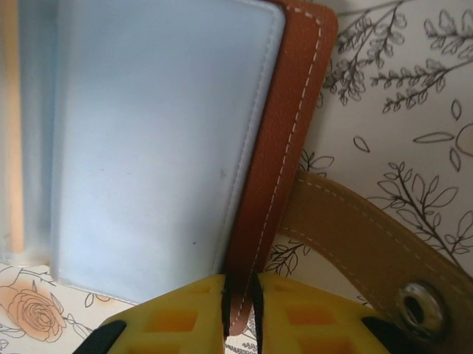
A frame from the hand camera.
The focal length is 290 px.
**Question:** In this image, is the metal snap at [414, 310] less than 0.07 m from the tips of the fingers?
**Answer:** Yes.

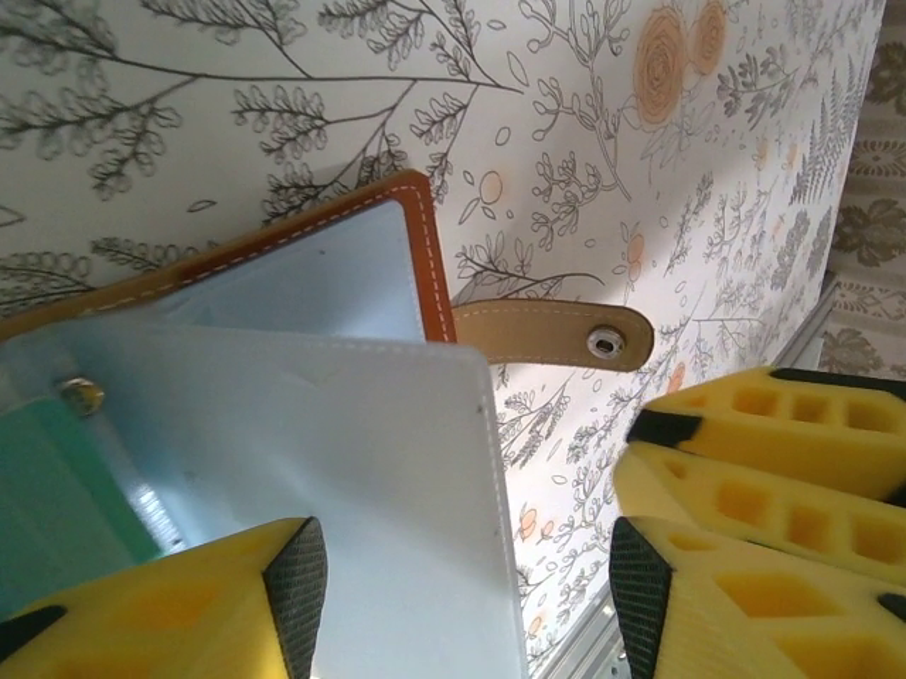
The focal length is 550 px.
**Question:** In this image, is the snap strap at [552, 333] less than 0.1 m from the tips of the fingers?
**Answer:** Yes.

